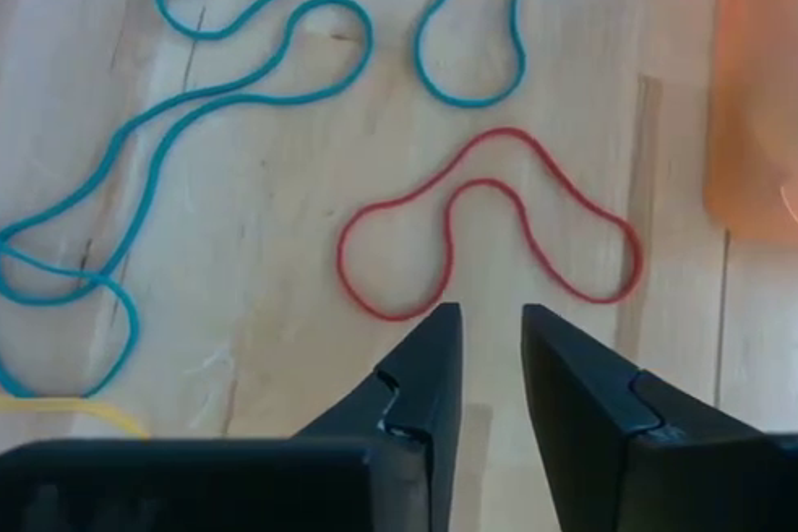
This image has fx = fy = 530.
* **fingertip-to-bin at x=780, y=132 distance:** 12.5 centimeters
